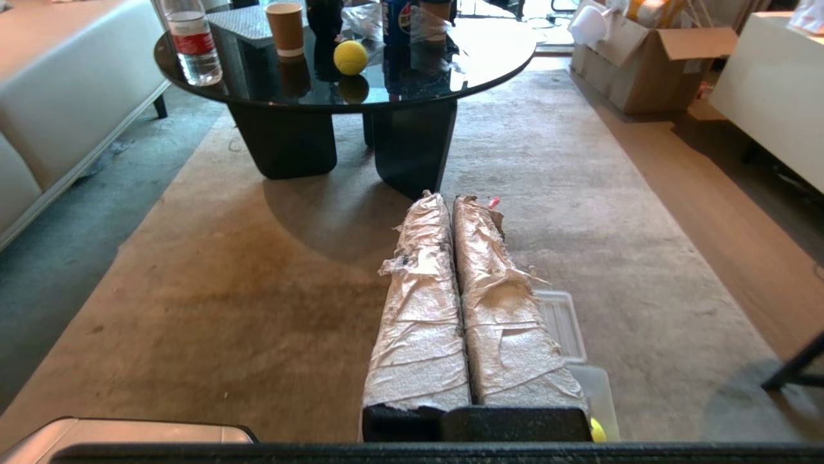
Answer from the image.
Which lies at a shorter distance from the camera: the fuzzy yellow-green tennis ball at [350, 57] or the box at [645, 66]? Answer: the fuzzy yellow-green tennis ball
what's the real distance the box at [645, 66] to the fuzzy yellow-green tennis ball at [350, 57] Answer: 130.1 cm
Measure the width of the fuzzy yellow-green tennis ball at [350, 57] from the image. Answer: 6.7 cm
